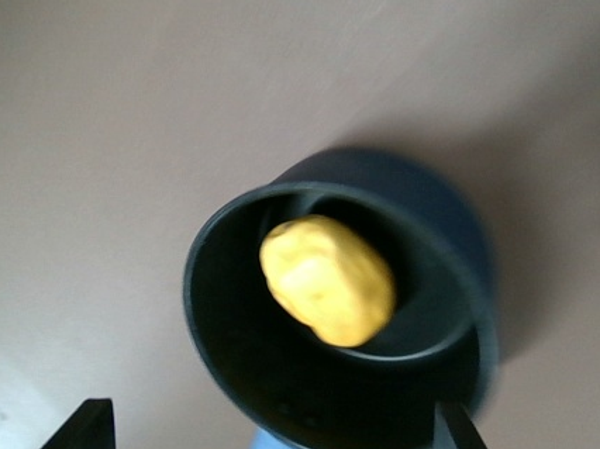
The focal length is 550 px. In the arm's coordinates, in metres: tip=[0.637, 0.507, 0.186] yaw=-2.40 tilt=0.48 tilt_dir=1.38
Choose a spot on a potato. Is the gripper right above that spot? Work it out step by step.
Potato: at (327, 279)
Where the gripper would land: (415, 202)
Gap right in the image ≈ -0.037 m
Gap up in the image ≈ -0.033 m
Image right, in the arm's axes = (cos(yaw), sin(yaw)) = (cos(-2.40), sin(-2.40)) = (-0.737, -0.675)
Image up, in the arm's axes = (-sin(yaw), cos(yaw)) = (0.675, -0.737)
Move = gap right × image right + gap up × image up = -0.037 × (-0.737, -0.675) + (-0.033) × (0.675, -0.737) = (0.005, 0.049) m
Goal = tip + move = (0.637, 0.507) + (0.005, 0.049) = (0.642, 0.556) m
Length of the move = √(0.005² + 0.049²) = 0.049 m
Lined up (within 0.02 m)? 0.049 ≥ 0.02, so no
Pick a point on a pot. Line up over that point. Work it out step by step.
Pot: at (419, 390)
Where the gripper would land: (415, 202)
Gap right in the image ≈ 0.016 m
Gap up in the image ≈ -0.111 m
Image right, in the arm's axes = (cos(yaw), sin(yaw)) = (cos(-2.40), sin(-2.40)) = (-0.737, -0.675)
Image up, in the arm's axes = (-sin(yaw), cos(yaw)) = (0.675, -0.737)
Move = gap right × image right + gap up × image up = 0.016 × (-0.737, -0.675) + (-0.111) × (0.675, -0.737) = (-0.087, 0.071) m
Goal = tip + move = (0.637, 0.507) + (-0.087, 0.071) = (0.550, 0.578) m
Length of the move = √((-0.087)² + 0.071²) = 0.112 m
Lined up already (within 0.02 m)? 0.112 ≥ 0.02, so no
